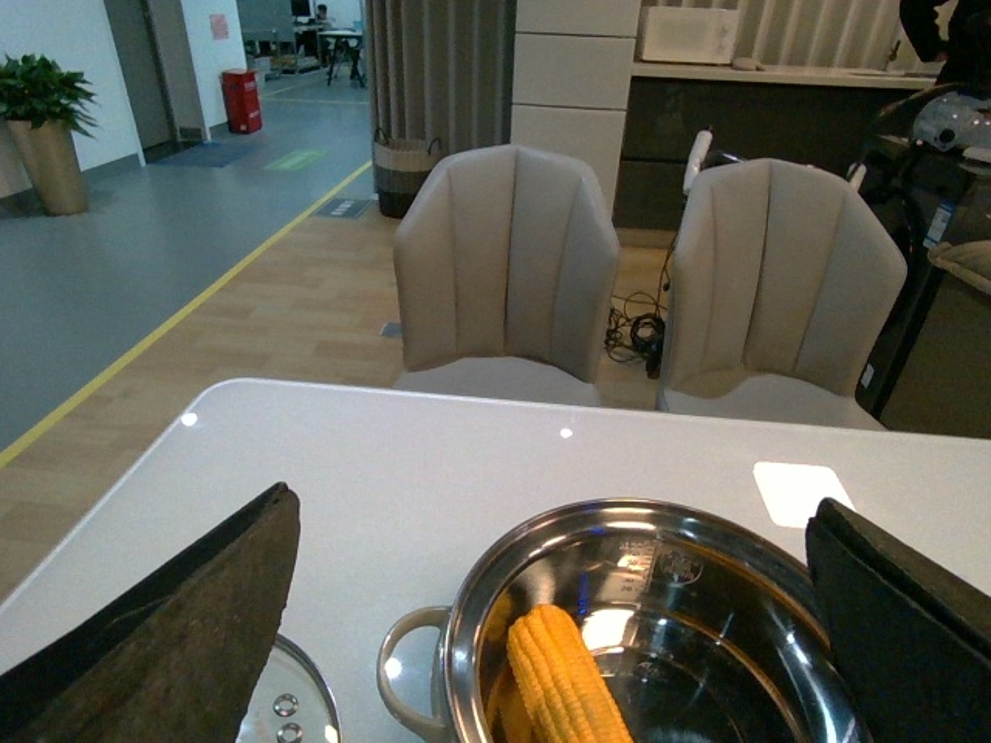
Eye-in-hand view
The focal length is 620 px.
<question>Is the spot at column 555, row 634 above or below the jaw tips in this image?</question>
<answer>below</answer>
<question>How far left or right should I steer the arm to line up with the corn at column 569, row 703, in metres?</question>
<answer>right 0.032 metres</answer>
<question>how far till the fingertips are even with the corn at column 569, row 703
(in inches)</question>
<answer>4.8 inches</answer>
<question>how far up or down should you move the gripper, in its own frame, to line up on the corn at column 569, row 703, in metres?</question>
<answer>down 0.244 metres</answer>
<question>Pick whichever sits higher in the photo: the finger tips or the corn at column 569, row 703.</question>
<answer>the finger tips</answer>
